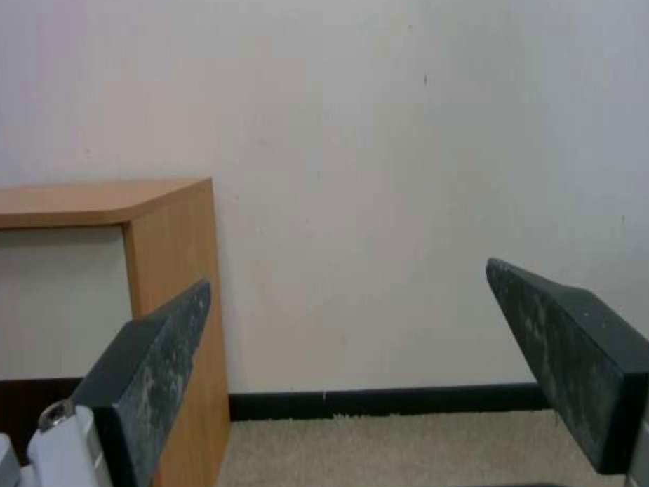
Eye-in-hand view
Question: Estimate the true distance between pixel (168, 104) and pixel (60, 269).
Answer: Looks like 37.6 centimetres.

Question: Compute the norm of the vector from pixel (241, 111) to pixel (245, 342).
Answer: My estimate is 38.5 centimetres.

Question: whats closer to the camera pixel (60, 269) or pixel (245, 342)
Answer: Pixel (60, 269).

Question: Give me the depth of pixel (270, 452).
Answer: 74.5 centimetres or so.

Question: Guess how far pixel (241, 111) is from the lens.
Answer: 70.2 centimetres from the camera.

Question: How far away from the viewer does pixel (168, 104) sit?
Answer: That's 69.8 centimetres.

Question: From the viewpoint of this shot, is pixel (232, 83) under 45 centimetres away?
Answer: no

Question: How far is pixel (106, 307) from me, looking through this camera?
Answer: 41.8 centimetres or so.

